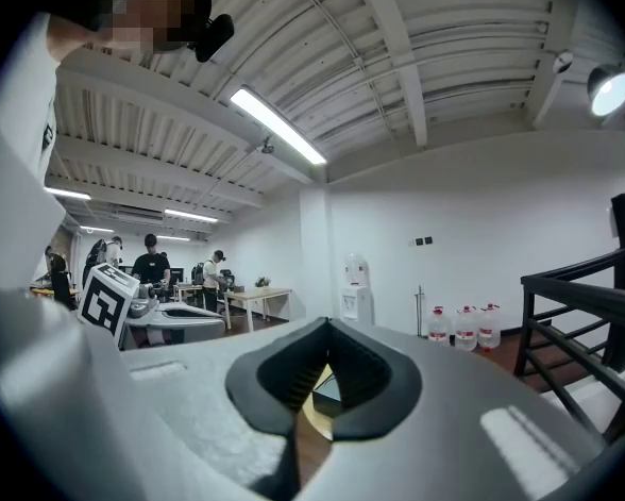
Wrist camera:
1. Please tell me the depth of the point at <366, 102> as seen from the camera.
Approximately 1.29 m
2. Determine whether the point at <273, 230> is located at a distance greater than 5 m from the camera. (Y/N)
N
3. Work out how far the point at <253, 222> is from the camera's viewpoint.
Approximately 3.73 m
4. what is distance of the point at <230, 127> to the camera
Approximately 1.32 m
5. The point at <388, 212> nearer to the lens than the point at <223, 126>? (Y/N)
N
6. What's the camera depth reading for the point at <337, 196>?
Approximately 2.40 m
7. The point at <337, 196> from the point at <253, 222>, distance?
Approximately 2.25 m
